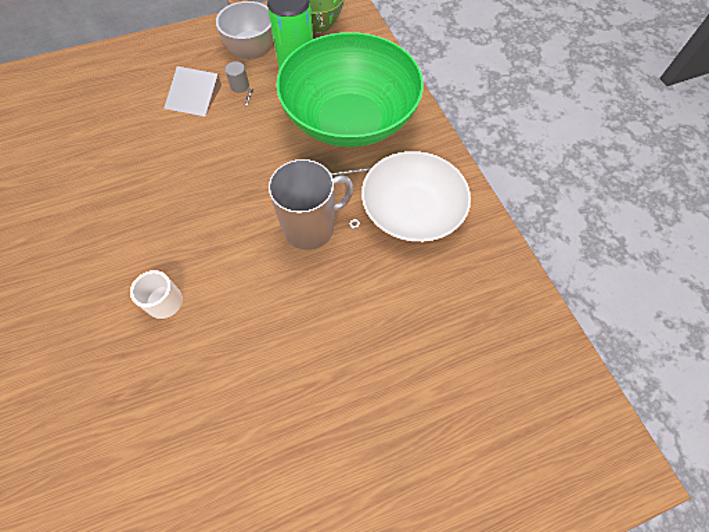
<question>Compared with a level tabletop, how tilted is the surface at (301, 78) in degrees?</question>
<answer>54 deg.</answer>
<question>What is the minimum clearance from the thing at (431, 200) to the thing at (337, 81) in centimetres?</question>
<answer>2.6 cm.</answer>
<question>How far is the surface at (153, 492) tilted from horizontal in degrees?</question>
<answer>0 deg.</answer>
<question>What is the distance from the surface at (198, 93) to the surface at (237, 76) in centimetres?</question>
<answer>7.3 cm.</answer>
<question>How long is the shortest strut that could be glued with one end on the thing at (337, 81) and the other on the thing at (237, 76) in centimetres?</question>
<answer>8.4 cm.</answer>
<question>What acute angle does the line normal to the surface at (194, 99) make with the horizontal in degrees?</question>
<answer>71 deg.</answer>
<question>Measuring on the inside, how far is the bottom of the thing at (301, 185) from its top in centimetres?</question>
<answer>10.0 cm.</answer>
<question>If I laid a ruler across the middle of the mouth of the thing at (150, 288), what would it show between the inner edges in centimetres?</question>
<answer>4.2 cm.</answer>
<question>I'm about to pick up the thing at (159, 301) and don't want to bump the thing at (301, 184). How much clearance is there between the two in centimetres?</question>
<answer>15.6 cm.</answer>
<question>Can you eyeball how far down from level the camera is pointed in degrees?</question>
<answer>64 deg.</answer>
